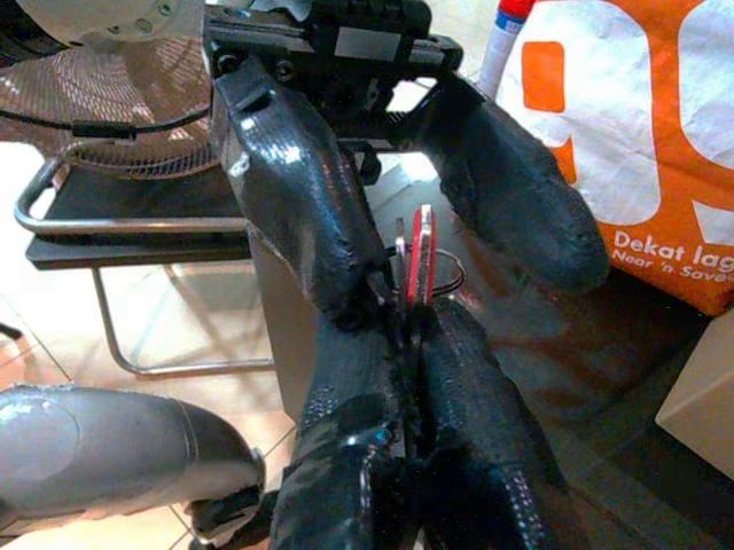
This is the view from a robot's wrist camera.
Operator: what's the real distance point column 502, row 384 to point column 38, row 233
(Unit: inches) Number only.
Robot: 32.4
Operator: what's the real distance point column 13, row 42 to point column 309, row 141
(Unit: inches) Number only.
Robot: 7.6
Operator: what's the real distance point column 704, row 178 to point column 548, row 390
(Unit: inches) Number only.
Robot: 8.2
